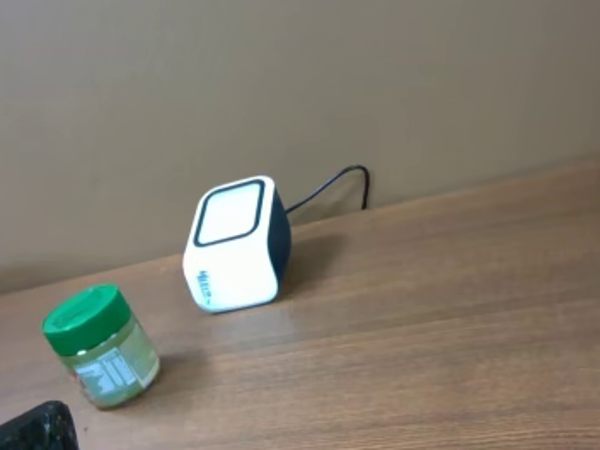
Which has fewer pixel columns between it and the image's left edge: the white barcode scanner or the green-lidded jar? The green-lidded jar.
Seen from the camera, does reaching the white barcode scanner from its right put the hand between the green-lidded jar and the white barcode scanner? No.
